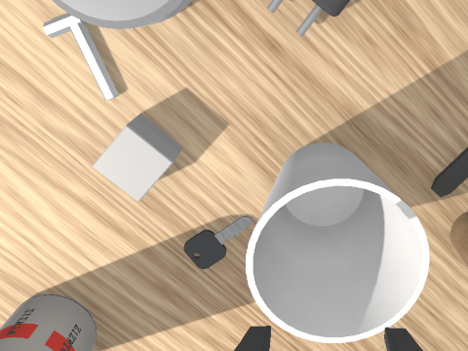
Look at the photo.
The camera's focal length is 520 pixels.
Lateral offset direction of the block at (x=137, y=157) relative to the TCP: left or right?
left

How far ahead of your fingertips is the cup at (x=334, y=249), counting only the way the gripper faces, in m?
~0.112 m

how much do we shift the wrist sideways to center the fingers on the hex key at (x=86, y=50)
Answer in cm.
12.3 cm to the left

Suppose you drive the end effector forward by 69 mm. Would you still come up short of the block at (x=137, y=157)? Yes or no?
yes

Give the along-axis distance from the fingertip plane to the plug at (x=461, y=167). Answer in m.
~0.140 m

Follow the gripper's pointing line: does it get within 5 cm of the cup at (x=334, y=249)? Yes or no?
yes

